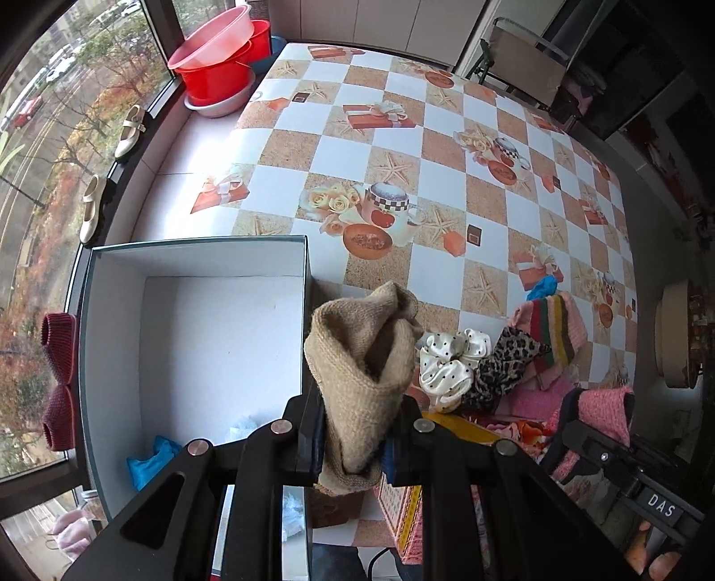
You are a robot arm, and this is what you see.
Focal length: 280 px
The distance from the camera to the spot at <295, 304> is 269mm.
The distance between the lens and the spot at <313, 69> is 324mm.
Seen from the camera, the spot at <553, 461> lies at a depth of 122mm.
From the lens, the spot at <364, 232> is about 291mm away.
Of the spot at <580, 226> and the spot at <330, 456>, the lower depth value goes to the spot at <330, 456>.
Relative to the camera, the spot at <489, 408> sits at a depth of 235mm.
